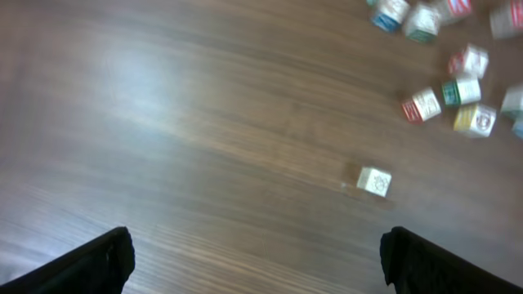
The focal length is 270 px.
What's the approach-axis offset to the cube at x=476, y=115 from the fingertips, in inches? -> Approximately 10.7 inches.
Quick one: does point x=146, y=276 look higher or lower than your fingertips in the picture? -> In the picture, point x=146, y=276 appears lower than the fingertips.
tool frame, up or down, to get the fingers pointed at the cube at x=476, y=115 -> In the gripper frame, the vertical direction toward the cube at x=476, y=115 is down.
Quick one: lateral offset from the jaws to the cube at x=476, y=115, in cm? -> For the cube at x=476, y=115: 29.4 centimeters to the right.
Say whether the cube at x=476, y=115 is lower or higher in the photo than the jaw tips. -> In the photo, the cube at x=476, y=115 appears higher than the jaw tips.
